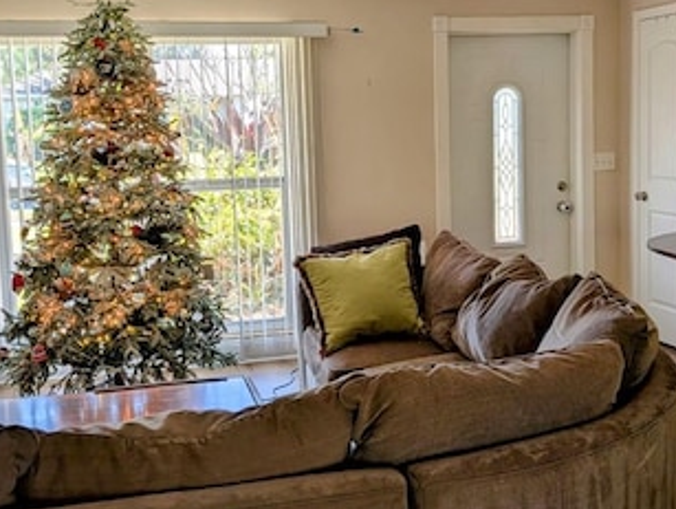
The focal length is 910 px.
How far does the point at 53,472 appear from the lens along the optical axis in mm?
1804

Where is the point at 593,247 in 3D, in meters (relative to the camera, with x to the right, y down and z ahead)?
(1.68, -0.04, 5.91)

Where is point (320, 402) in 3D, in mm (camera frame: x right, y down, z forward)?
(-36, 313, 1953)

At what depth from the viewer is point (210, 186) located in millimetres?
5443

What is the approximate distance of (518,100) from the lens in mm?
5804

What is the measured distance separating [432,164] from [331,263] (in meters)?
1.59

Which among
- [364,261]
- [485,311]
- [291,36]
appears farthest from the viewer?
[291,36]

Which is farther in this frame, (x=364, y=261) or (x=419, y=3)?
(x=419, y=3)

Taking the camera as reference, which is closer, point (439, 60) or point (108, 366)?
point (108, 366)

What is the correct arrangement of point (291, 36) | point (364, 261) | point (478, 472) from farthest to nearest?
1. point (291, 36)
2. point (364, 261)
3. point (478, 472)

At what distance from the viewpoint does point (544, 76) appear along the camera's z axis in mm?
5818

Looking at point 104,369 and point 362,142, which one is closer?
point 104,369

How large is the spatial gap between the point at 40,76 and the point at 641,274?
12.6 ft

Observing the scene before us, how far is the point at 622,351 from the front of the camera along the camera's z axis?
2.29 metres

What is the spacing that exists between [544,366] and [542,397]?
87mm

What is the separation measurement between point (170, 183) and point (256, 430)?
113 inches

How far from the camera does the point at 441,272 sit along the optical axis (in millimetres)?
4197

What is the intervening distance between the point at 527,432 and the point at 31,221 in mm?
3180

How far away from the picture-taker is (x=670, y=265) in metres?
5.47

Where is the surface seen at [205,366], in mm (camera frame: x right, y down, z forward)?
(-686, 585, 4826)

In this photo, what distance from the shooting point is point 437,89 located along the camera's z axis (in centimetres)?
560

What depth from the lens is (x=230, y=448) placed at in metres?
1.88

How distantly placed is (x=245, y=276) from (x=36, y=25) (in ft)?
6.02
